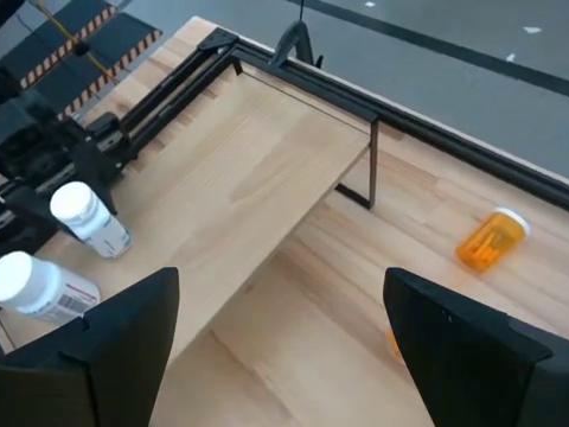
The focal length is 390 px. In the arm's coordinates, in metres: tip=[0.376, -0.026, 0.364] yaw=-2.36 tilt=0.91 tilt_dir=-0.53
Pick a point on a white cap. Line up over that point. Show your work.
White cap: pixel (17, 279)
Going straight down, the gripper lands at: (364, 393)
Gap right in the picture ≈ -0.249 m
Gap up in the picture ≈ 0.070 m
Picture right, in the arm's axes = (cos(yaw), sin(yaw)) = (cos(-2.36), sin(-2.36)) = (-0.710, -0.704)
Picture up, in the arm's axes = (-sin(yaw), cos(yaw)) = (0.704, -0.710)
Move = gap right × picture right + gap up × picture up = -0.249 × (-0.710, -0.704) + 0.070 × (0.704, -0.710) = (0.226, 0.126) m
Goal = tip + move = (0.376, -0.026) + (0.226, 0.126) = (0.602, 0.100) m
Distance to move = √(0.226² + 0.126²) = 0.259 m
Lined up already (within 0.02 m)? 0.259 ≥ 0.02, so no
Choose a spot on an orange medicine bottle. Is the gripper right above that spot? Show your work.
Orange medicine bottle: pixel (502, 231)
Going straight down, the gripper lands at: (364, 393)
Gap right in the picture ≈ 0.174 m
Gap up in the picture ≈ 0.160 m
Picture right, in the arm's axes = (cos(yaw), sin(yaw)) = (cos(-2.36), sin(-2.36)) = (-0.710, -0.704)
Picture up, in the arm's axes = (-sin(yaw), cos(yaw)) = (0.704, -0.710)
Move = gap right × picture right + gap up × picture up = 0.174 × (-0.710, -0.704) + 0.160 × (0.704, -0.710) = (-0.011, -0.236) m
Goal = tip + move = (0.376, -0.026) + (-0.011, -0.236) = (0.365, -0.262) m
Distance to move = √((-0.011)² + (-0.236)²) = 0.236 m
Lined up (within 0.02 m)? 0.236 ≥ 0.02, so no
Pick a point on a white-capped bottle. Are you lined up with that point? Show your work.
White-capped bottle: pixel (80, 211)
Going straight down, the gripper lands at: (364, 393)
Gap right in the picture ≈ -0.217 m
Gap up in the picture ≈ 0.135 m
Picture right, in the arm's axes = (cos(yaw), sin(yaw)) = (cos(-2.36), sin(-2.36)) = (-0.710, -0.704)
Picture up, in the arm's axes = (-sin(yaw), cos(yaw)) = (0.704, -0.710)
Move = gap right × picture right + gap up × picture up = -0.217 × (-0.710, -0.704) + 0.135 × (0.704, -0.710) = (0.249, 0.057) m
Goal = tip + move = (0.376, -0.026) + (0.249, 0.057) = (0.625, 0.031) m
Distance to move = √(0.249² + 0.057²) = 0.255 m
Lined up (within 0.02 m)? 0.255 ≥ 0.02, so no
